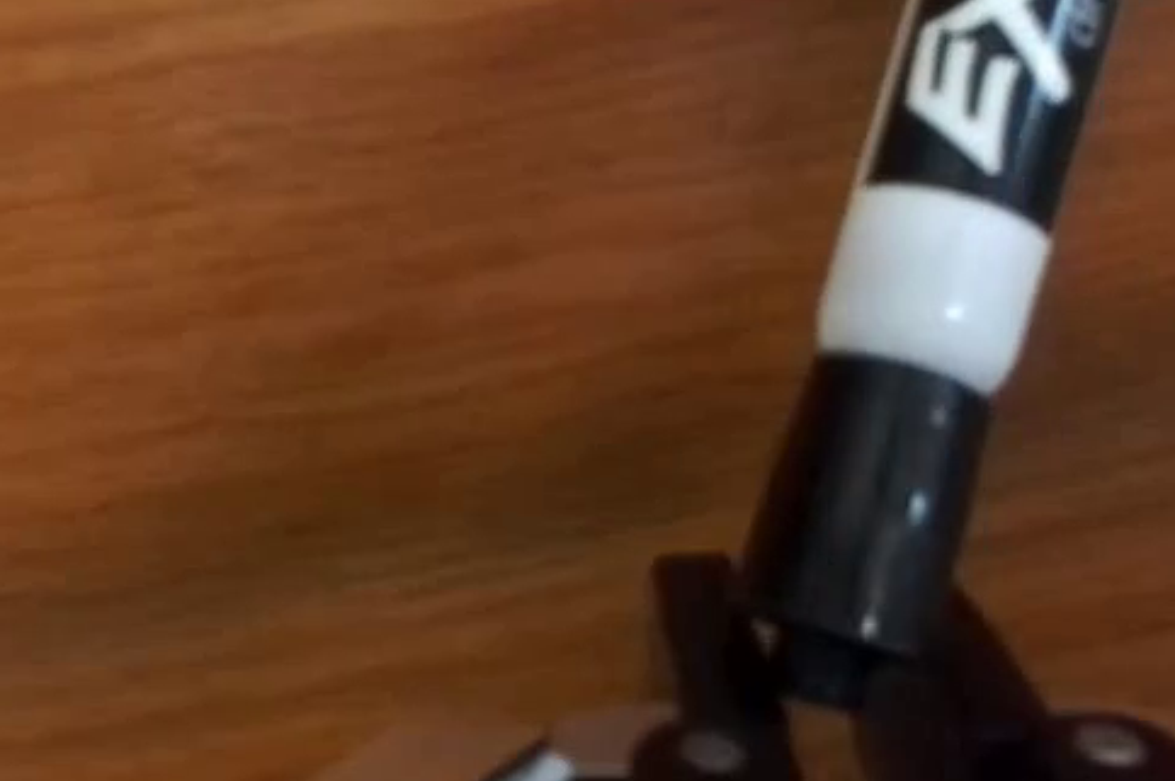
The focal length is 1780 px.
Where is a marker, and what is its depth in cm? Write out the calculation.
Position in the image: (965, 64)
Opposite edges: (882, 105), (1070, 160)
Apparent size = sqrt((1070 - 882)**2 + (160 - 105)**2) = 196 px
Actual size ~ 1.7 cm
Depth = focal length * actual size / apparent size = 1780 * 1.7 / 196 = 15.4 cm
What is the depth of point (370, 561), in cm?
20.3
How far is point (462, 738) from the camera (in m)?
0.126
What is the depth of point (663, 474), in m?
0.198
